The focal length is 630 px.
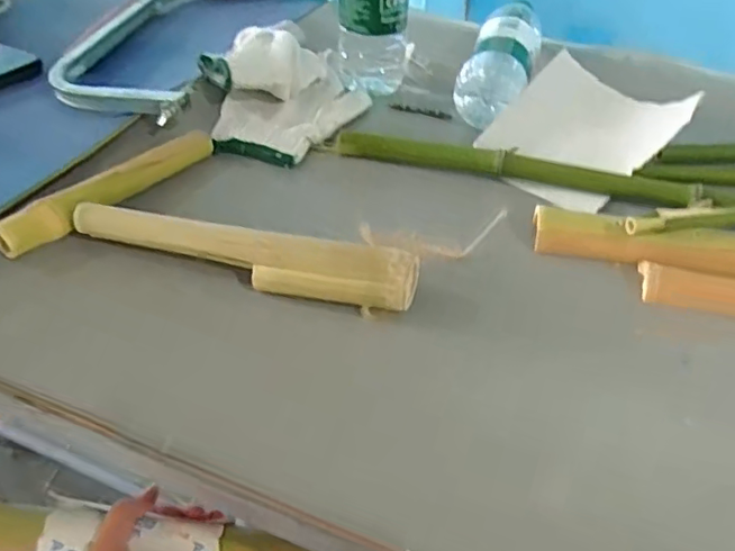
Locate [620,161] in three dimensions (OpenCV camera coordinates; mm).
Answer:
(211, -94, 517)

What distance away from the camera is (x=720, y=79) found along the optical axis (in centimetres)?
66.6

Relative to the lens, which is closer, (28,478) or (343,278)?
(343,278)

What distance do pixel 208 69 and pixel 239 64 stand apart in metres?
0.041

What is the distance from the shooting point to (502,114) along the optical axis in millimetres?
552

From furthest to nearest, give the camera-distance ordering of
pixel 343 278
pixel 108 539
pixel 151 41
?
pixel 151 41 → pixel 108 539 → pixel 343 278

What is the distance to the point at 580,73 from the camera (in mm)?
559

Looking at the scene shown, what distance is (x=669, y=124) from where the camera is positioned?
51.9cm

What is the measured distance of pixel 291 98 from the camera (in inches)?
23.10

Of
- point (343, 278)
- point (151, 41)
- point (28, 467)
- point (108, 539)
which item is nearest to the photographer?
point (343, 278)

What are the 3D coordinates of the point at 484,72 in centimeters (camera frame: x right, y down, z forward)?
(10.7, -18.2, 57.1)

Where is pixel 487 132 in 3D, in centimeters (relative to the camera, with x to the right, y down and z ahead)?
(10.4, -12.2, 54.3)

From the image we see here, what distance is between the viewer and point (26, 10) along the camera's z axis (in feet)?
2.515

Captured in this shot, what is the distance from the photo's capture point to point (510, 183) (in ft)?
1.704

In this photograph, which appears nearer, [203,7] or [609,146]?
[609,146]

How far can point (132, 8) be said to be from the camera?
0.730 metres

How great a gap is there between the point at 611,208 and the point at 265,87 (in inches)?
12.32

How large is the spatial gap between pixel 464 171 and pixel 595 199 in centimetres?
11.0

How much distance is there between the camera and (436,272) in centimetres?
46.0

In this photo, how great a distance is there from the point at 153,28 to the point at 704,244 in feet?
1.987

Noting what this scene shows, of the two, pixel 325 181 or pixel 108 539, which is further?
pixel 325 181

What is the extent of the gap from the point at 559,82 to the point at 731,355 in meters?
0.291

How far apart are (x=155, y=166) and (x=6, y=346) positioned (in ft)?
0.550
